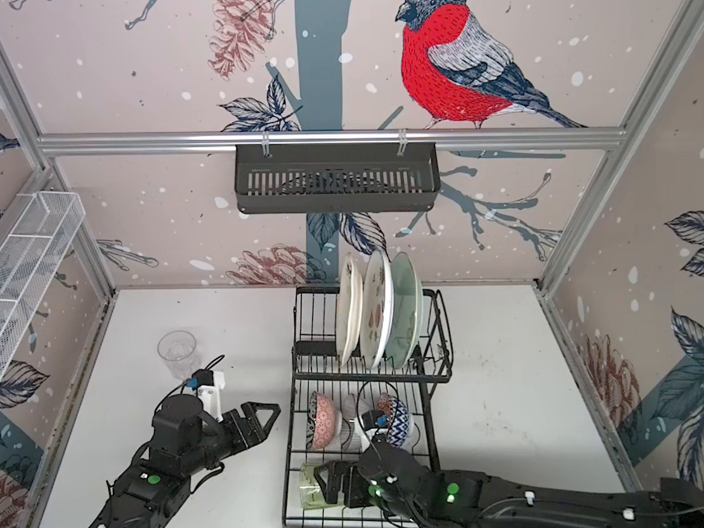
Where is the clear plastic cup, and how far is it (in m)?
(180, 349), 1.067 m
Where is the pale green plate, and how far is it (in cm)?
(406, 330), 71.1 cm
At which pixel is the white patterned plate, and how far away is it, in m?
(379, 334), 0.691 m
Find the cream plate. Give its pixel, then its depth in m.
(349, 311), 0.694 m
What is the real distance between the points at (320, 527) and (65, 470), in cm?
51.7
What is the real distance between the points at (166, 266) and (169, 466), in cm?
71.8
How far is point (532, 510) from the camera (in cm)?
52.5
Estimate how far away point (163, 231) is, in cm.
114.9
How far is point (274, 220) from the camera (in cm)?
112.6
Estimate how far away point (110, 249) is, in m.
1.185
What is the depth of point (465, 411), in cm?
99.7
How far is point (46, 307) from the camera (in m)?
1.017
